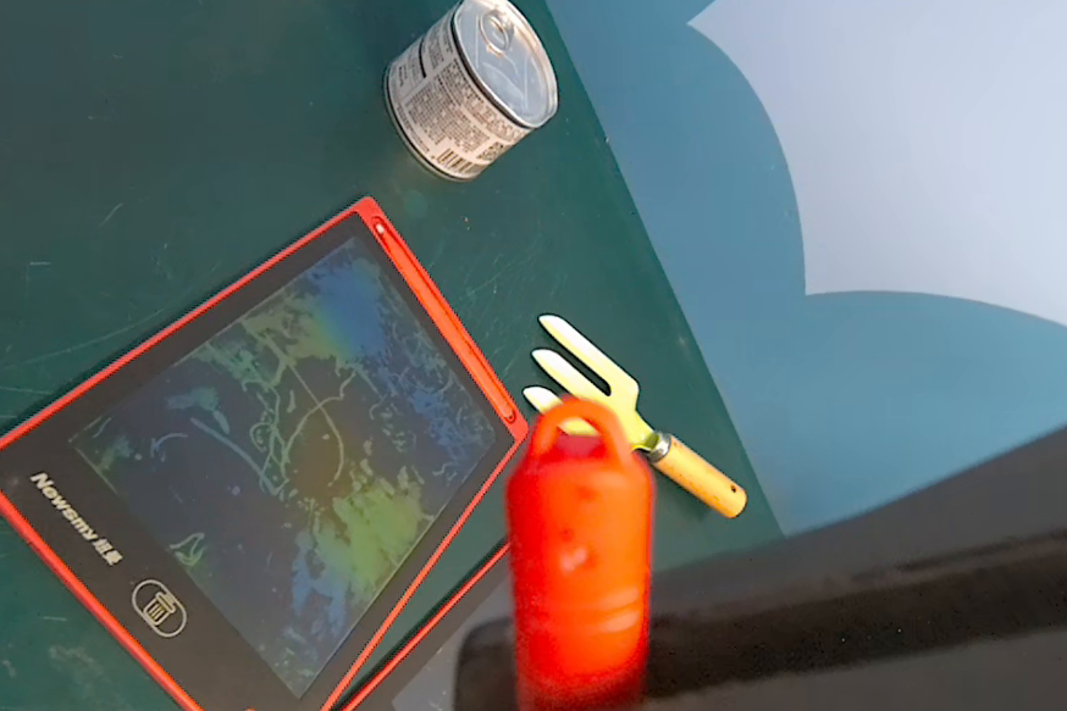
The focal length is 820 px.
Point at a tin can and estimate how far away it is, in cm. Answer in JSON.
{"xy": [471, 81], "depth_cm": 41.8}
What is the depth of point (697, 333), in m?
0.66
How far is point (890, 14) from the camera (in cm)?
53.4
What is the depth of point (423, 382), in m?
0.40
